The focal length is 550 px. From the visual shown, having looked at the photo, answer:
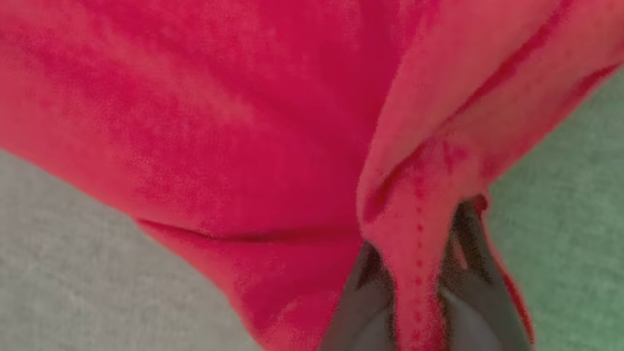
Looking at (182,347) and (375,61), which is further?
(182,347)

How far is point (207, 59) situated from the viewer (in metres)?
0.104

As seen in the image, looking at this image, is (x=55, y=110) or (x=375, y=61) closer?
(x=375, y=61)

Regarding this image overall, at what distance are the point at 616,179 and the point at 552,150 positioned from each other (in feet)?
0.040

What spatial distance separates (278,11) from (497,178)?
0.161 feet

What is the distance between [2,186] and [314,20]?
8.8 cm

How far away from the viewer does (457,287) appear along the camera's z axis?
2.92 inches

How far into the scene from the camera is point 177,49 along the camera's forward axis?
0.346 feet

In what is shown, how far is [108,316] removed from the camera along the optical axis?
0.138 m

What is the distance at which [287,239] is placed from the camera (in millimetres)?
107

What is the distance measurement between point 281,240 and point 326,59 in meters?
0.035

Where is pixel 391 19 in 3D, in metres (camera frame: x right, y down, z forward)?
(0.013, -0.027, 0.092)

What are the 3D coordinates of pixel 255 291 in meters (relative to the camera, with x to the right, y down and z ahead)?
(-0.010, 0.022, 0.111)

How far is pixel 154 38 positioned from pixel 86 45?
1.5cm

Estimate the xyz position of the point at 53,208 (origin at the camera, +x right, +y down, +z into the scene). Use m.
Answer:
(-0.057, 0.007, 0.135)

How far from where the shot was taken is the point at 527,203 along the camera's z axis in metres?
0.095

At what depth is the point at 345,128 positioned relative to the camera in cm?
9.8

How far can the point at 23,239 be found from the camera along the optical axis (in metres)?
0.141

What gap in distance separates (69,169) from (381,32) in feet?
0.231

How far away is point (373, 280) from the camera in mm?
77
